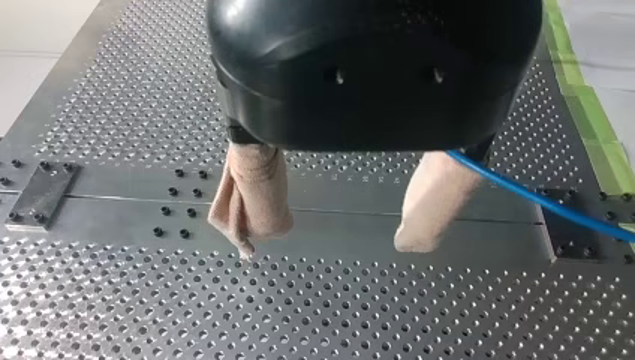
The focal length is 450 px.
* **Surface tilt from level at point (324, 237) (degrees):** 0
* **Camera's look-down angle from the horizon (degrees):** 49
